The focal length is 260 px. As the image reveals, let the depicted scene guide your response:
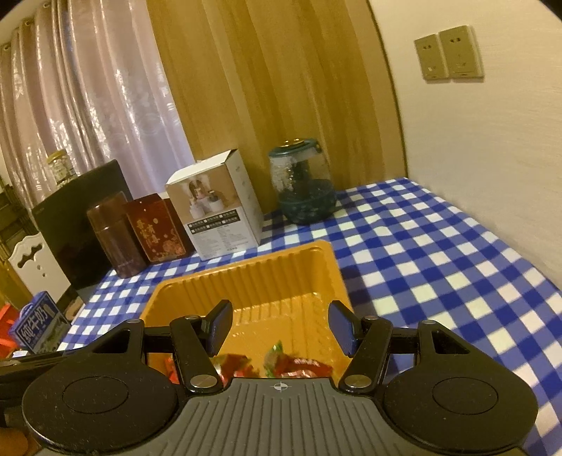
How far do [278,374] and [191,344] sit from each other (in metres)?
0.21

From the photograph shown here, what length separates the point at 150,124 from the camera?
128.5 centimetres

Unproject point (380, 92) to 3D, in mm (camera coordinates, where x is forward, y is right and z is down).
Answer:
(528, 242, -364)

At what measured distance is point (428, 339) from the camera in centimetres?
7.2

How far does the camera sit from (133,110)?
122.3cm

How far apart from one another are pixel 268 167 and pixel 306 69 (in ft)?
0.83

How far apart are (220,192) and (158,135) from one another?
1170 millimetres

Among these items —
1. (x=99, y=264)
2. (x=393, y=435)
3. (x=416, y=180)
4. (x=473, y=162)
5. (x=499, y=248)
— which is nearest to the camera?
(x=393, y=435)

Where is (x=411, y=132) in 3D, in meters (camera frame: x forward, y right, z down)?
(0.538, 0.316, -0.268)

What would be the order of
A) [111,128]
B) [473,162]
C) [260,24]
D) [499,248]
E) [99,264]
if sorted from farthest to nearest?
[111,128] → [99,264] → [260,24] → [473,162] → [499,248]

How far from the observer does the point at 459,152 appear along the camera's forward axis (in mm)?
382

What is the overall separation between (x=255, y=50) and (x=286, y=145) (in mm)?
248

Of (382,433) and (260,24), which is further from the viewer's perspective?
(260,24)

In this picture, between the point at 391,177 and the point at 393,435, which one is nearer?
the point at 393,435

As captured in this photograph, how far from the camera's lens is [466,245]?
341mm

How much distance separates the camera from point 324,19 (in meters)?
0.43

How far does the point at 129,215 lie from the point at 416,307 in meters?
0.59

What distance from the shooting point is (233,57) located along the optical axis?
0.47m

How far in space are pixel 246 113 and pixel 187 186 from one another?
0.22 meters

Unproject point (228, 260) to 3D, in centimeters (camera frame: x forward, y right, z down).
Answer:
(52.6, -10.6, 3.5)

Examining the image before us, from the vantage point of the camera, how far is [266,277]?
0.37 meters

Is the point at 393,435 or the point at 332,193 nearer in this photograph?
the point at 393,435

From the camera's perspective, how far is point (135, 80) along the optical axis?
3.725 ft
